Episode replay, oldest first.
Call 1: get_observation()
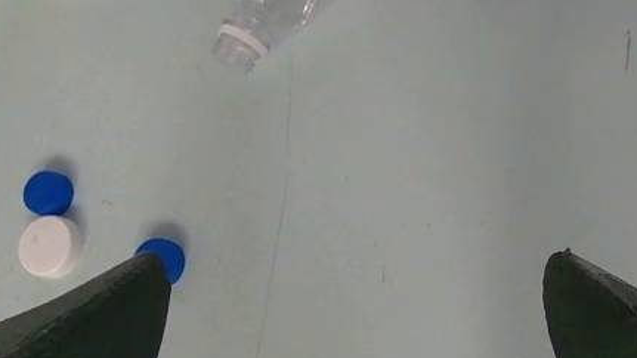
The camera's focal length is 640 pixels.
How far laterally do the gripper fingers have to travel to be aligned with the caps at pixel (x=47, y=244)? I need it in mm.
197 mm to the left

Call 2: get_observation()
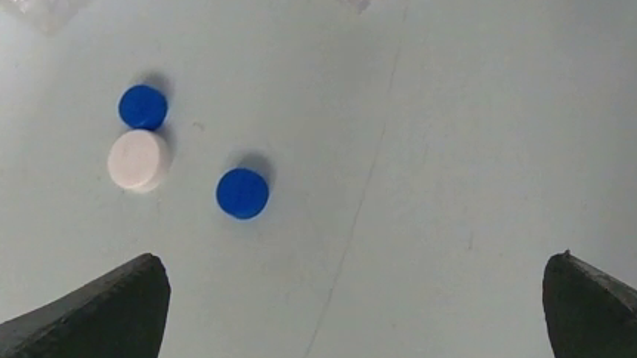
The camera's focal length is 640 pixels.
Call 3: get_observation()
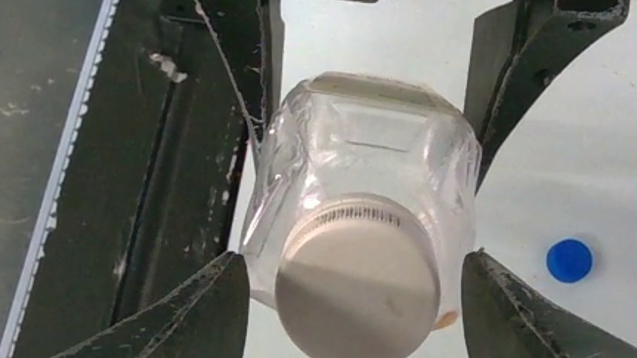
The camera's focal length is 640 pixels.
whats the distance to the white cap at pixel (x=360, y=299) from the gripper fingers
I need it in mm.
approximately 8 mm

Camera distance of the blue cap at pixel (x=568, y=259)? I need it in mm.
approximately 449 mm

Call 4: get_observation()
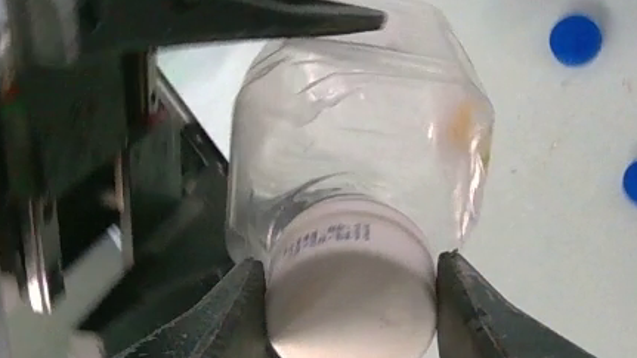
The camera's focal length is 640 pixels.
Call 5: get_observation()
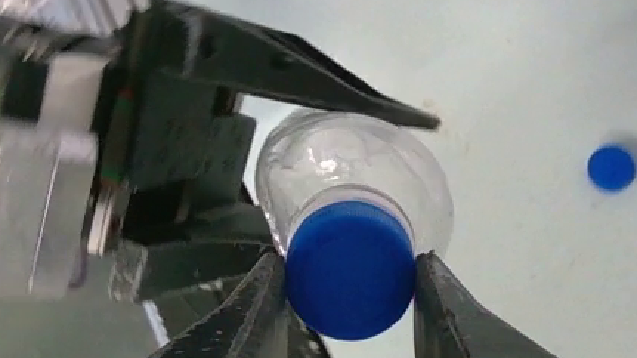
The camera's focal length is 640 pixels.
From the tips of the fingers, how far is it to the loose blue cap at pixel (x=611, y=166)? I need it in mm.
approximately 318 mm

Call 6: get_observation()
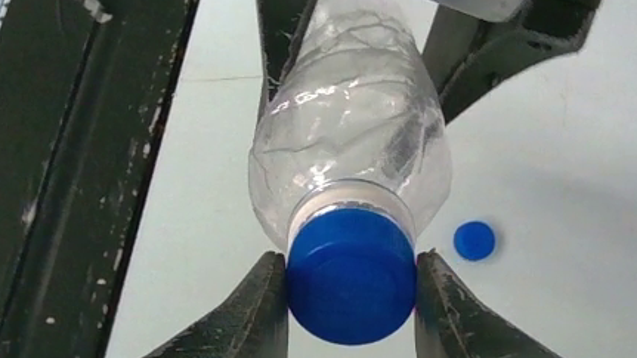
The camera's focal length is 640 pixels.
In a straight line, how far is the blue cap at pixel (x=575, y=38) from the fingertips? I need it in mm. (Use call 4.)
approximately 293 mm

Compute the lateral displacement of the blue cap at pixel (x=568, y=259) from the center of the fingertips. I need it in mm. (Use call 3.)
151 mm to the right

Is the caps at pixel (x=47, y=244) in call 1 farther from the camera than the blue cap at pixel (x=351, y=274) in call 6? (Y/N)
Y

